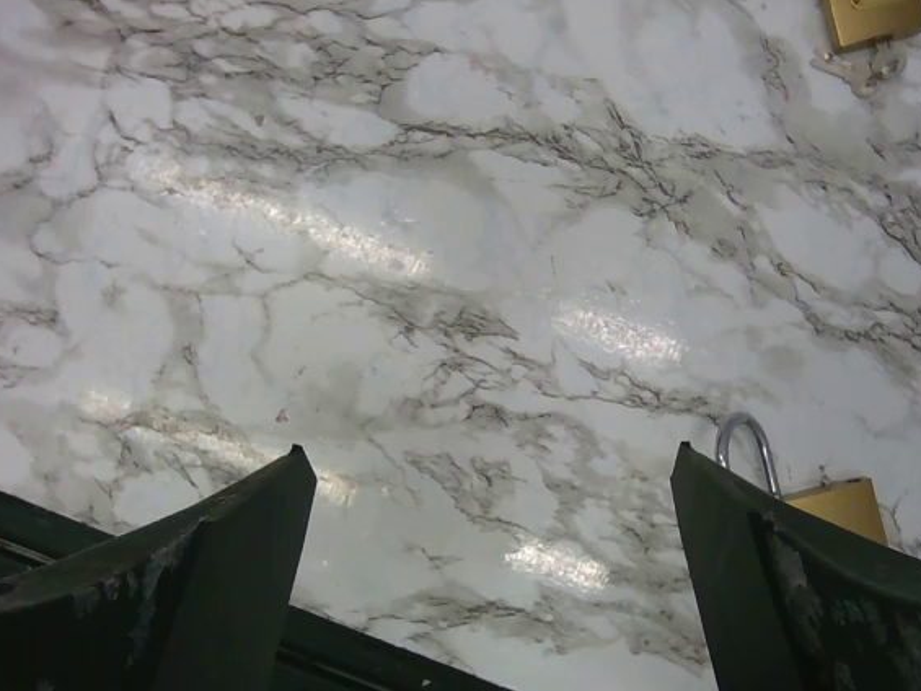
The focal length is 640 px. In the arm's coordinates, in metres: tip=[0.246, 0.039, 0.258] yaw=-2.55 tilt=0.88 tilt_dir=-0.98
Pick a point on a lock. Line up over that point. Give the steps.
Lock: pixel (864, 15)
Spot straight below the gripper: (507, 415)
Offset right in the picture ≈ 0.216 m
Offset up in the picture ≈ 0.237 m
Picture right, in the arm's axes = (cos(yaw), sin(yaw)) = (cos(-2.55), sin(-2.55)) = (-0.830, -0.558)
Picture up, in the arm's axes = (-sin(yaw), cos(yaw)) = (0.558, -0.830)
Move = offset right · picture right + offset up · picture up = 0.216 · (-0.830, -0.558) + 0.237 · (0.558, -0.830) = (-0.047, -0.317) m
New position = tip + move = (0.246, 0.039) + (-0.047, -0.317) = (0.199, -0.278) m
Distance to move = √((-0.047)² + (-0.317)²) = 0.320 m
Lined up already (within 0.02 m)? 0.320 ≥ 0.02, so no
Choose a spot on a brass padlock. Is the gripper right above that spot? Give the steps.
Brass padlock: pixel (846, 504)
Spot straight below the gripper: (507, 415)
Offset right in the picture ≈ 0.204 m
Offset up in the picture ≈ -0.055 m
Picture right, in the arm's axes = (cos(yaw), sin(yaw)) = (cos(-2.55), sin(-2.55)) = (-0.830, -0.558)
Picture up, in the arm's axes = (-sin(yaw), cos(yaw)) = (0.558, -0.830)
Move = offset right · picture right + offset up · picture up = 0.204 · (-0.830, -0.558) + (-0.055) · (0.558, -0.830) = (-0.200, -0.068) m
New position = tip + move = (0.246, 0.039) + (-0.200, -0.068) = (0.046, -0.029) m
Distance to move = √((-0.200)² + (-0.068)²) = 0.211 m
Lined up (within 0.02 m)? 0.211 ≥ 0.02, so no
